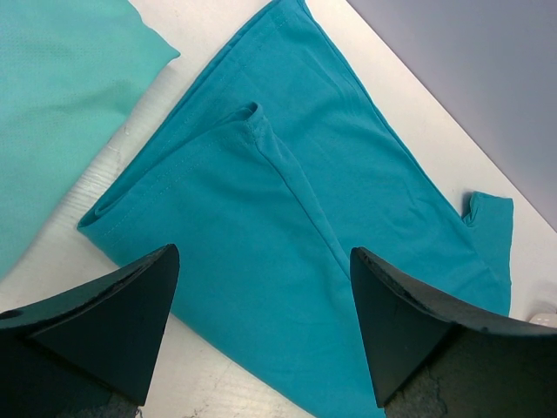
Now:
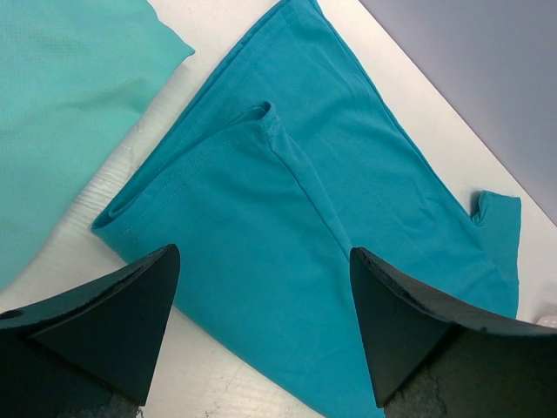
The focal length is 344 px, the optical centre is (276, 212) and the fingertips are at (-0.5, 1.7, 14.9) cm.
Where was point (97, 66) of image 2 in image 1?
[81, 69]
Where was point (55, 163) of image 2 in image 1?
[39, 165]
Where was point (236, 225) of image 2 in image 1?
[223, 225]
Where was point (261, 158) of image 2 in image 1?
[248, 158]
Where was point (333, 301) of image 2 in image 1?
[322, 300]
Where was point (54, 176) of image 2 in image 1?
[39, 177]
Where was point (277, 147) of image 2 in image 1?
[264, 147]
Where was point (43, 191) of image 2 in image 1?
[27, 192]
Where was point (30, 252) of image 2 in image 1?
[17, 253]
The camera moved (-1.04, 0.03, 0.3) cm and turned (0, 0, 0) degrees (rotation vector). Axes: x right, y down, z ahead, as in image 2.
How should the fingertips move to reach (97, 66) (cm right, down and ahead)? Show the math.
Same point in image 1: (81, 69)
Lens distortion: small
Without the rotation = (81, 69) rotated by (0, 0, 0) degrees = (81, 69)
Parallax in x = 81 − 97 = -16 px
Pixels from centre = 81 − 276 = -195 px
Depth = (focal length × move right − pixels from centre × move ahead) / parallax = (344 × (-1.04) − (-195) × 0.3) / (-16) = (-357.76 − (-58.5)) / (-16) = -299.26 / (-16) = 18.7 cm
Right of the camera ≈ -9.9 cm
Down from the camera ≈ -8.1 cm
From the fingertips = (right, down, depth) − fingertips = (-9.9, -8.1, 18.7) − (-0.5, 1.7, 14.9) = (-9.4, -9.8, 3.8) cm
Between the fingers? no
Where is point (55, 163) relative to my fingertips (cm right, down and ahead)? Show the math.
Same point in image 1: (39, 165)
Lens distortion: small
Without the rotation = (39, 165) rotated by (0, 0, 0) degrees = (39, 165)
Parallax in x = 39 − 55 = -16 px
Pixels from centre = 39 − 276 = -237 px
Depth = (focal length × move right − pixels from centre × move ahead) / parallax = (344 × (-1.04) − (-237) × 0.3) / (-16) = (-357.76 − (-71.1)) / (-16) = -286.66 / (-16) = 17.9 cm
Right of the camera ≈ -11.7 cm
Down from the camera ≈ -2.6 cm
From the fingertips = (right, down, depth) − fingertips = (-11.7, -2.6, 17.9) − (-0.5, 1.7, 14.9) = (-11.2, -4.3, 3.0) cm
Between the fingers? no
